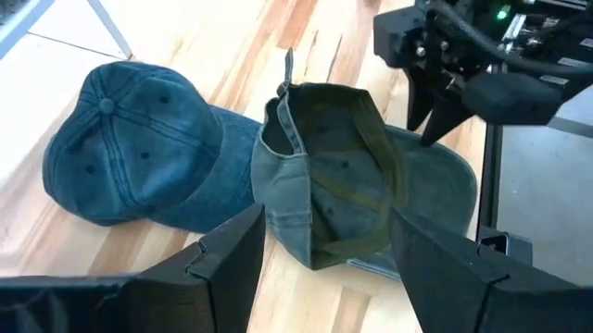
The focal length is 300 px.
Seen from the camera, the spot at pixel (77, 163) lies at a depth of twelve inches.
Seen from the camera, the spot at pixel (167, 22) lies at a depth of eighteen inches.
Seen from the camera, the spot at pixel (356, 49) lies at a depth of eighteen inches.
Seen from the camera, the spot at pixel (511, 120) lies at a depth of nine inches.
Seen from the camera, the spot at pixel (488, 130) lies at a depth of sixteen inches.
